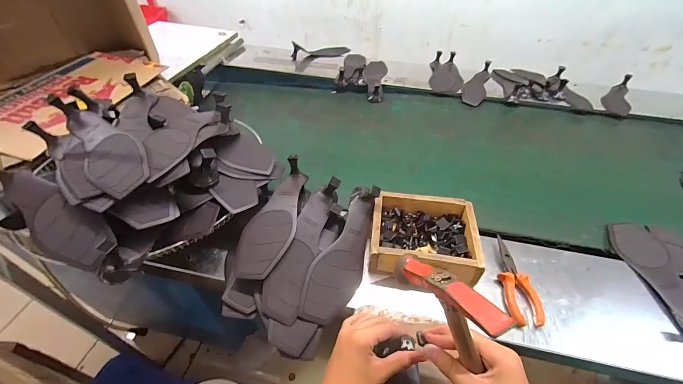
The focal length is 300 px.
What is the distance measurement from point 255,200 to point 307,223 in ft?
0.327

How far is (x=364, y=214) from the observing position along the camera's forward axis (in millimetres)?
560

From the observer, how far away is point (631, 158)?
79.0 cm

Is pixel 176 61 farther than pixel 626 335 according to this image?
Yes

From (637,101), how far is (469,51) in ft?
2.783

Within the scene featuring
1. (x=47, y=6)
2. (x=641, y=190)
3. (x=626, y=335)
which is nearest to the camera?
(x=626, y=335)

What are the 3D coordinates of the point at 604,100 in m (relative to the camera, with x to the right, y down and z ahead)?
(0.851, -0.295, 0.983)

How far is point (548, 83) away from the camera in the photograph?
96.9 centimetres

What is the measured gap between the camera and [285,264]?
48.5cm

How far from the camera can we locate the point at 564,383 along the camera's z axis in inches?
41.92

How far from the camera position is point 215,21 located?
1959mm

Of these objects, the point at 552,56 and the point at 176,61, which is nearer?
the point at 176,61

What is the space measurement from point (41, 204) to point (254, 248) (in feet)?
1.022

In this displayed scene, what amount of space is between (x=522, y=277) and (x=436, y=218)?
0.548 ft

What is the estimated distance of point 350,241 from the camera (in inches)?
20.64

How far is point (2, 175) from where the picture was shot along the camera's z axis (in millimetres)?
476

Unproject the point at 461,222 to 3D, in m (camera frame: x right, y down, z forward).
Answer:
(0.221, 0.057, 0.560)

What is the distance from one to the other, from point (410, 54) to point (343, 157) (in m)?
1.427

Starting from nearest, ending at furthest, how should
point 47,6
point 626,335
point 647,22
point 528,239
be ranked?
1. point 626,335
2. point 528,239
3. point 47,6
4. point 647,22

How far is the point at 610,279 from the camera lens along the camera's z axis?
0.525 meters

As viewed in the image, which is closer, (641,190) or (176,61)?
(641,190)

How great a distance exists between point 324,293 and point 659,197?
0.792 m

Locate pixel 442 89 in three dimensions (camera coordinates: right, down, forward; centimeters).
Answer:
(33.2, -33.8, 100.0)
